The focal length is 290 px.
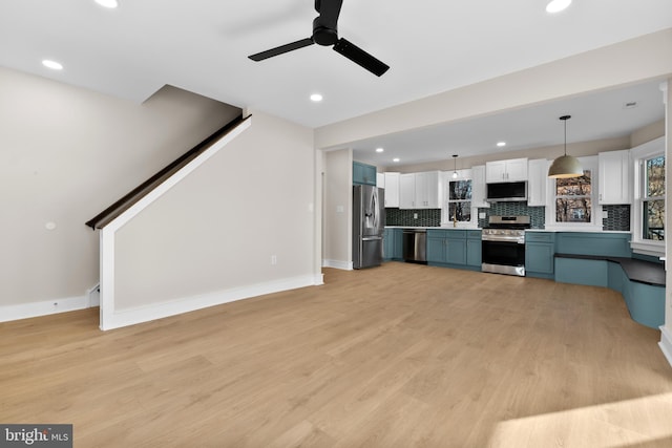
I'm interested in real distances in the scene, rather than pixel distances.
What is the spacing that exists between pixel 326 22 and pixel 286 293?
130 inches

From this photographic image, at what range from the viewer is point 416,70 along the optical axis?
2.96m

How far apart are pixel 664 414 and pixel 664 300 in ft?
5.96

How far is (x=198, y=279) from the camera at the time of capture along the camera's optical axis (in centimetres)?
347

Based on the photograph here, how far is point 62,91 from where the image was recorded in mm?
3297

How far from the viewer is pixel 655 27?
227cm

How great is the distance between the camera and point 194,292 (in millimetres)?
3432

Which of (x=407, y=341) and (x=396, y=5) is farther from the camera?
(x=407, y=341)

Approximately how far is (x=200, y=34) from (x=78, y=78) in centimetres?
186

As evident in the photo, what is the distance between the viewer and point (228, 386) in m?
1.83

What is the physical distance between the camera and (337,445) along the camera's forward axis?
4.43ft

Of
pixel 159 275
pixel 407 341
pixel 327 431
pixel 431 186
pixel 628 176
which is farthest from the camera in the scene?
pixel 431 186

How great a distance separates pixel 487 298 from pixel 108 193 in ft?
16.6

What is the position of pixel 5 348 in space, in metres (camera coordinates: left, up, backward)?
(2.62, -0.99, -2.33)

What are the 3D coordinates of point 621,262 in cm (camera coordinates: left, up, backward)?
(-405, -55, -417)

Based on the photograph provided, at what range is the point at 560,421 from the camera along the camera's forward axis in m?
1.53

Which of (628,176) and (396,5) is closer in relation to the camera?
(396,5)

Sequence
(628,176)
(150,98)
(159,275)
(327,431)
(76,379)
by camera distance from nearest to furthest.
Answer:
1. (327,431)
2. (76,379)
3. (159,275)
4. (150,98)
5. (628,176)

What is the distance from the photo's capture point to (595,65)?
101 inches

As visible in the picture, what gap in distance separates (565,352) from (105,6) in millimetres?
4305

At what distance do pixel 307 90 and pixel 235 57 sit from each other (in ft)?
2.99

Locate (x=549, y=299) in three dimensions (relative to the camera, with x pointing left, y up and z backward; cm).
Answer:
(-285, -101, -392)

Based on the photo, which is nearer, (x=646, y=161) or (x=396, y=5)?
(x=396, y=5)
